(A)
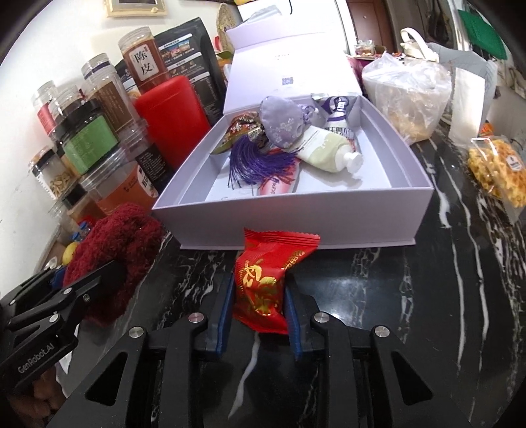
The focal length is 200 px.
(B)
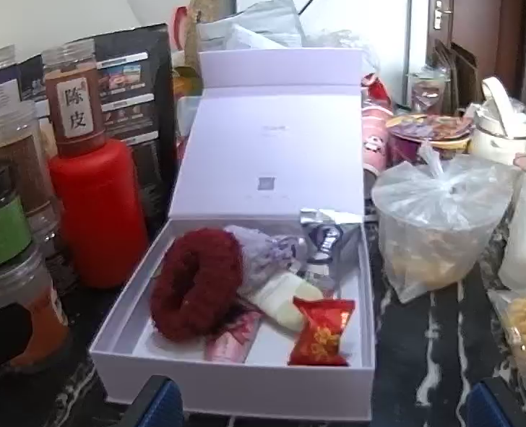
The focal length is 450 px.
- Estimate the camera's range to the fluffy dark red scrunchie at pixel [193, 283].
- About 38.9 cm.
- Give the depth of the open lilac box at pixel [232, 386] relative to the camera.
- About 31.2 cm.
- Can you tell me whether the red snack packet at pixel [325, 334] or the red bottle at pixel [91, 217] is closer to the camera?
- The red snack packet.
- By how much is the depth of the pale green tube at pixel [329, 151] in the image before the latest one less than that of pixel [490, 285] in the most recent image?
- 25.4 cm.
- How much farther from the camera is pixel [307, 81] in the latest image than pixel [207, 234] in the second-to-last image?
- 42.8 cm.
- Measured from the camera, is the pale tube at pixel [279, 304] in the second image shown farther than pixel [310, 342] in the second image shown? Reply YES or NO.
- YES.
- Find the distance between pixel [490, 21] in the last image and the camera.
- About 331.1 cm.
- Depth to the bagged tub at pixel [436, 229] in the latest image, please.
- About 40.3 cm.
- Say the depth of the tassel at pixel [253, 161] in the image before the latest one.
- About 22.4 cm.
